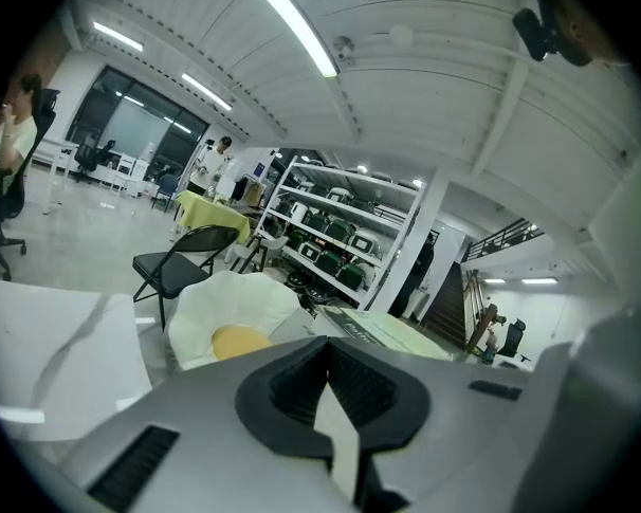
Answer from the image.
depth from camera for the surface at x=437, y=132
(Unit: metres)
Answer:
~1.51 m
I want to know how far the sofa at x=236, y=321 is from the camera. (Unit: metres)
Answer:
~0.93 m
For this image, determine the depth of the surface at x=409, y=194. (Unit: metres)
Answer:
~1.53 m
What's the distance to the surface at x=367, y=216 from the camera position? (Unit: metres)
Answer:
~1.71 m
please estimate depth for the surface at x=450, y=248
(Unit: metres)
Answer:
~3.11 m
